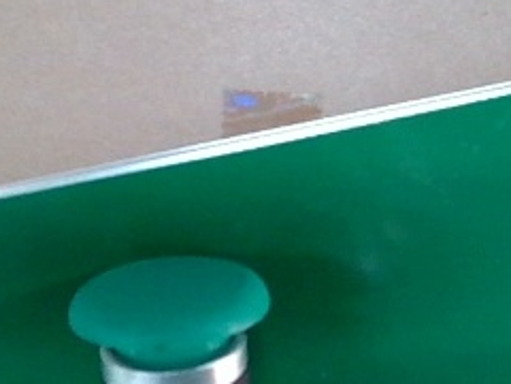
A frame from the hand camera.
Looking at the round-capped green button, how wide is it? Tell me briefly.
To fit around the round-capped green button, the fingers should spread 3.9 cm.

